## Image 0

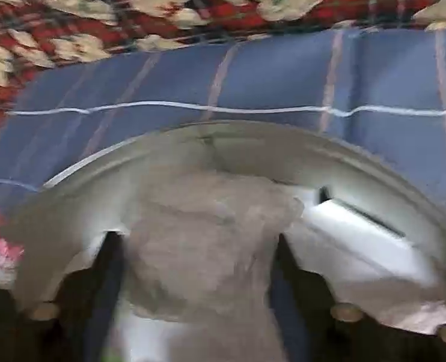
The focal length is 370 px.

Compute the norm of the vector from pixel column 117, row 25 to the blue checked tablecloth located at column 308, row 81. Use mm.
206
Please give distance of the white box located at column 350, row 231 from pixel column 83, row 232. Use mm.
155
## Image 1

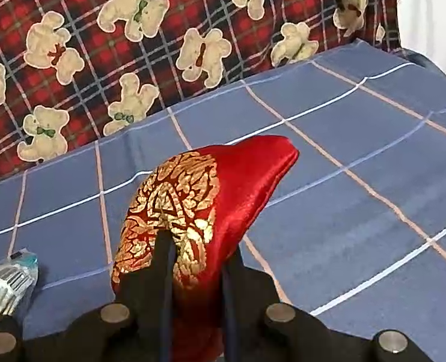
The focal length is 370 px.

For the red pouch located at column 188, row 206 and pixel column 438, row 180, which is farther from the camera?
pixel column 438, row 180
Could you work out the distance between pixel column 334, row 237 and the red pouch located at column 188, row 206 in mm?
133
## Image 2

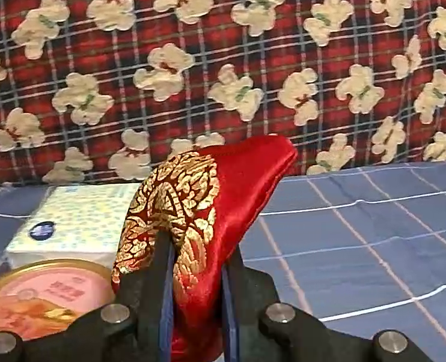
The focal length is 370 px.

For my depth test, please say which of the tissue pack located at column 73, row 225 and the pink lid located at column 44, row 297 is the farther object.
tissue pack
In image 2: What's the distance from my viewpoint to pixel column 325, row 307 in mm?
266
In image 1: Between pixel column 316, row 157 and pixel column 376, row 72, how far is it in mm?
158
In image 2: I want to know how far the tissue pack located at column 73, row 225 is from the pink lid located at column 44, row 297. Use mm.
89
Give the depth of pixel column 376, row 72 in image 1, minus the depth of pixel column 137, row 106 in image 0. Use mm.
53
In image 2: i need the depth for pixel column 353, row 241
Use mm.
354
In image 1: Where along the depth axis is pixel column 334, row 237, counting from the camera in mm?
215
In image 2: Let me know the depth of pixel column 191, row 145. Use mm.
500
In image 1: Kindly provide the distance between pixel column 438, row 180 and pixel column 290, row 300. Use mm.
132
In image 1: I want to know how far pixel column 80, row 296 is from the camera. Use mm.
221
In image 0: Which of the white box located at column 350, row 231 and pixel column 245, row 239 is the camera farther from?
white box located at column 350, row 231
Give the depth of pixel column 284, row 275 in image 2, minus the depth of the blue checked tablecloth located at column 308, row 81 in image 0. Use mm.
44
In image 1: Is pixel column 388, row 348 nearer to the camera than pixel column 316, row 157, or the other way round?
pixel column 388, row 348
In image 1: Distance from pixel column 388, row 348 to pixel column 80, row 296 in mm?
204
